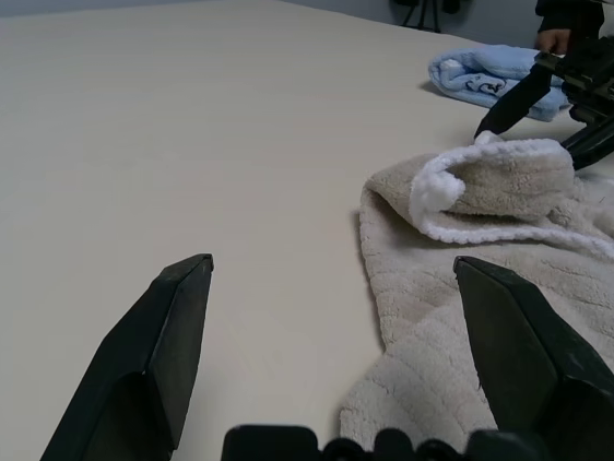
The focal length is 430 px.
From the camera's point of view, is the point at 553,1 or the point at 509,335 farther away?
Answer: the point at 553,1
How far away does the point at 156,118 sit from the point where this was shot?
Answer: 40.8cm
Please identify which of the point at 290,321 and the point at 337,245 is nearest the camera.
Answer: the point at 290,321
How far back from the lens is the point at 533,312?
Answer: 8.8cm
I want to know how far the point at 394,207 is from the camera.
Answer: 25.0cm
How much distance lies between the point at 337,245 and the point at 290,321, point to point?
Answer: 6.7cm
